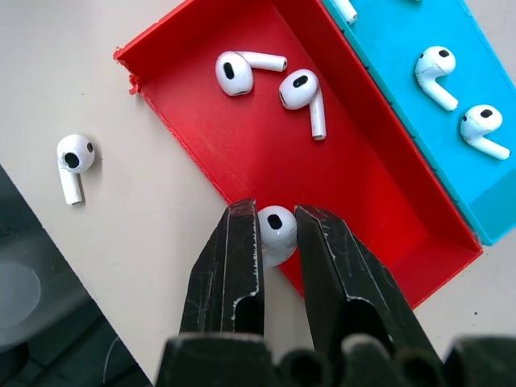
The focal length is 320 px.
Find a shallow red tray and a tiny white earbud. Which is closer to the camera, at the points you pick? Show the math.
Shallow red tray: pixel (355, 178), depth: about 14.8 cm
Tiny white earbud: pixel (274, 231), depth: about 9.5 cm
Depths: 9.5 < 14.8
Closer: tiny white earbud
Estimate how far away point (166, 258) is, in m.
0.15
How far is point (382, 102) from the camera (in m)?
0.12
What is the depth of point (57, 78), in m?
0.13
